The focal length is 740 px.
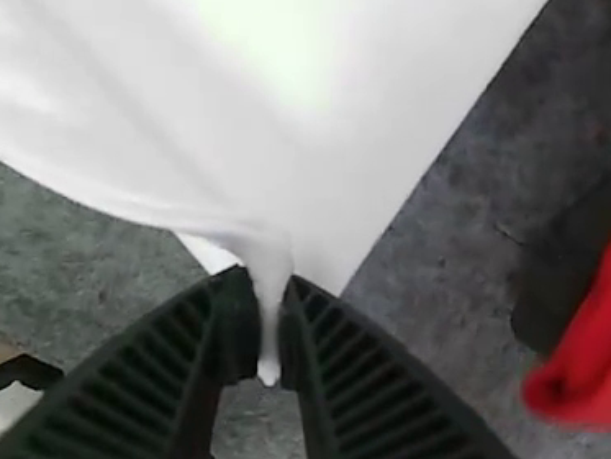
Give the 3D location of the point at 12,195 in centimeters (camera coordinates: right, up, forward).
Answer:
(-7.9, 0.9, 20.1)

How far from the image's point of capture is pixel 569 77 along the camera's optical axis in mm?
173

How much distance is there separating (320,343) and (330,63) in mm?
72

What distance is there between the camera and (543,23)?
0.547 ft

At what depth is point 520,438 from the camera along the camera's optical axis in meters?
0.240

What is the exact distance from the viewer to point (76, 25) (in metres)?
0.159

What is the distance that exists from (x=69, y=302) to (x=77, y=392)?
128 millimetres

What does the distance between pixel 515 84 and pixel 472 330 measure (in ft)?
0.252

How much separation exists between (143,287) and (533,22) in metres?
0.128

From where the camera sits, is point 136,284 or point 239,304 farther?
point 136,284

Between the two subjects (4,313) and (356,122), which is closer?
(356,122)

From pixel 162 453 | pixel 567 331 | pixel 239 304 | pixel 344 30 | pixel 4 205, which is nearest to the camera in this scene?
pixel 162 453

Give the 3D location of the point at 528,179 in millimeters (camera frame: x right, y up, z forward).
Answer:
(57, 13, 189)

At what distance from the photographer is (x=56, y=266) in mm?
213

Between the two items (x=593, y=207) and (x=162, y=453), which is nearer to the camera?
(x=162, y=453)

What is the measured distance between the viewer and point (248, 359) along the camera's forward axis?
0.126 m

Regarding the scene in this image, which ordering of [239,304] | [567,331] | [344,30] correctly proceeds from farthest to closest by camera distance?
[567,331] > [344,30] > [239,304]

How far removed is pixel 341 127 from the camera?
0.547ft

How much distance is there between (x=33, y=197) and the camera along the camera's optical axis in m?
0.201

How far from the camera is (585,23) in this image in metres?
0.166

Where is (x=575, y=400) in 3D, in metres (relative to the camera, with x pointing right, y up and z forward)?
(0.063, -0.040, 0.175)

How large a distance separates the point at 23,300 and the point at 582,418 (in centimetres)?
15.5

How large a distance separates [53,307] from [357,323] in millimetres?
133
